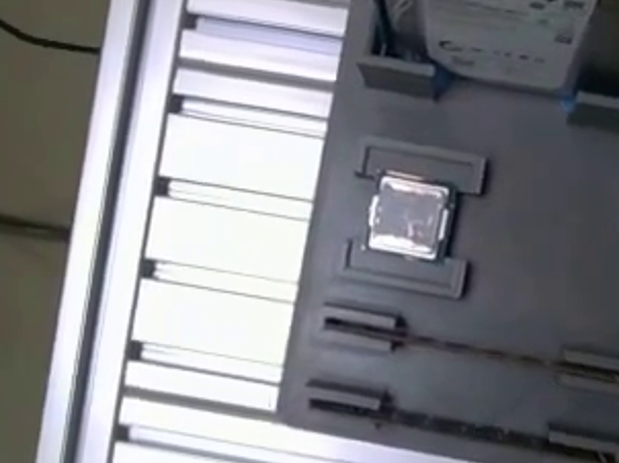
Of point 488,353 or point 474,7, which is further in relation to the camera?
point 488,353

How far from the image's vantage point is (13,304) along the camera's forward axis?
4.166 feet

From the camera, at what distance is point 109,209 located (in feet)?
1.332

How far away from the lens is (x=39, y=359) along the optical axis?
125.3cm

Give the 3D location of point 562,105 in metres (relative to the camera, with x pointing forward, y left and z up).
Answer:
(0.363, -0.115, 0.058)

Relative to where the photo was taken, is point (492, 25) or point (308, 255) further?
point (308, 255)

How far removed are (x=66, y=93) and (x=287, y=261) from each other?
987 mm

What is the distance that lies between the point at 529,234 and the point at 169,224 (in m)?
0.169

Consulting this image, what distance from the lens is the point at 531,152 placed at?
1.193 feet

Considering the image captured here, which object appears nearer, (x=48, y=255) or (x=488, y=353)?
(x=488, y=353)

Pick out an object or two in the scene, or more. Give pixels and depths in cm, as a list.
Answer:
- square chip (406, 218): 36.1 cm
- slatted tabletop (210, 228): 39.6 cm
- ram (478, 351): 35.8 cm
- grey tray (599, 259): 35.4 cm

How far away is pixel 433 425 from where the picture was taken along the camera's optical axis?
36.0 centimetres

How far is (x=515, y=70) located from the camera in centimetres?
34.2

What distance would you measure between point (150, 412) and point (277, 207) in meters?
0.114

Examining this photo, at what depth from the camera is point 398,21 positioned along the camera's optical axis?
323mm

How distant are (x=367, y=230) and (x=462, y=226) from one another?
0.043m

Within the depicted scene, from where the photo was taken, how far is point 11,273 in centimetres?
127.5

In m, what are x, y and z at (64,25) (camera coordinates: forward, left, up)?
(1.297, 0.354, 0.299)
